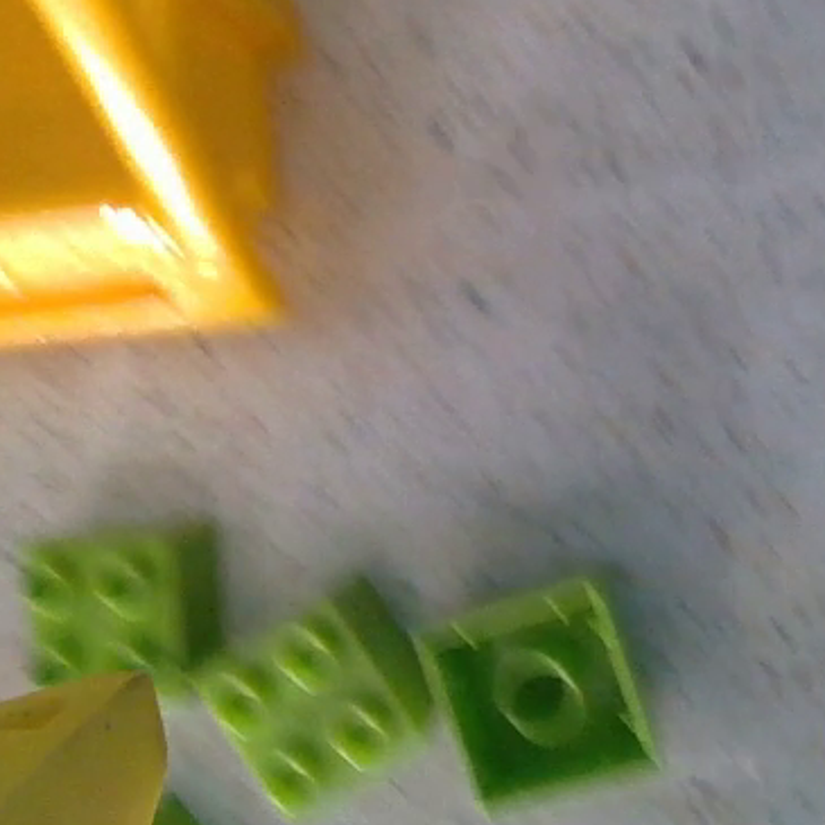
Input: how far is the hand from the lime green lego seen at [532, 674] at the finger tips
Output: Around 0.055 m to the lime green lego seen at [532, 674].
Input: The yellow bin seen at [23, 39] relative to the end effector axis, up/down, as seen from the wrist camera?
Output: Offset is 0.057 m up.
Input: What's the distance to the yellow bin seen at [23, 39] from the camera position?
Output: Approximately 0.179 m.
Input: Side offset from my fingertips to the yellow bin seen at [23, 39]?
Output: Probably 0.096 m to the left.
